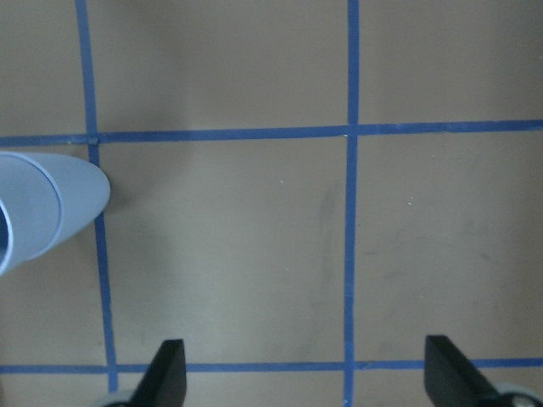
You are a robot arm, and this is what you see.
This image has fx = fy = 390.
Based on this photo, what's the distance between point 94,242 and point 212,138?
A) 16cm
B) 61cm
C) 31cm
D) 8cm
Answer: A) 16cm
Roughly how far is point 330,55 from point 406,355 in the actual scene?
A) 30cm
B) 17cm
Answer: A) 30cm
Camera-to-point 94,242 range?
A) 39cm
B) 22cm
C) 12cm
D) 69cm
Answer: A) 39cm
